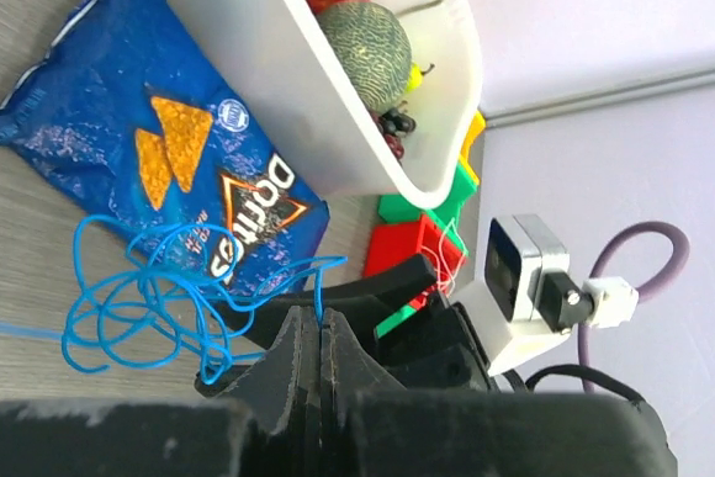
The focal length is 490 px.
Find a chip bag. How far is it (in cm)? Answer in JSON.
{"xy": [126, 120], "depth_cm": 34.0}
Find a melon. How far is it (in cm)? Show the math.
Position in the image: (367, 37)
Opposite edges: (347, 1), (399, 96)
Span in the image = sqrt((399 - 347)^2 + (96 - 1)^2) = 108 px
Real span: about 10.3 cm
Distance from the camera = focal length * real span / span in the image = 490 * 10.3 / 108 = 46.7 cm
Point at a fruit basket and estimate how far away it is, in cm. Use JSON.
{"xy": [244, 10], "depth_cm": 35.0}
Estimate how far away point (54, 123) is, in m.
0.307
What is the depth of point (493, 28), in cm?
80.1
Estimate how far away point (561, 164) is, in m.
0.936
